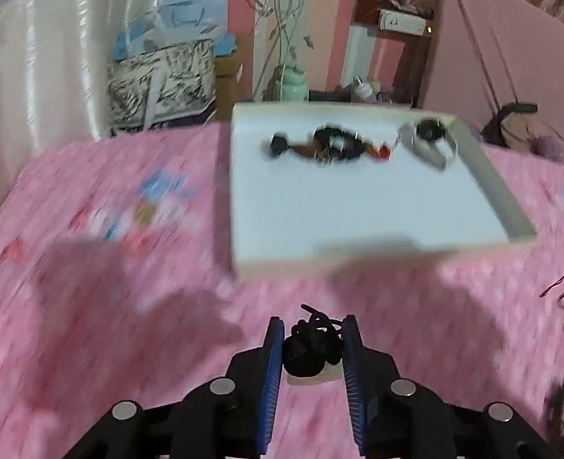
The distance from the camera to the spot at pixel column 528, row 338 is 23.5 cm.
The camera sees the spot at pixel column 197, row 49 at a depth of 54.5 cm.
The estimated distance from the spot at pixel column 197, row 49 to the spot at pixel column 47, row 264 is 48.1 cm.
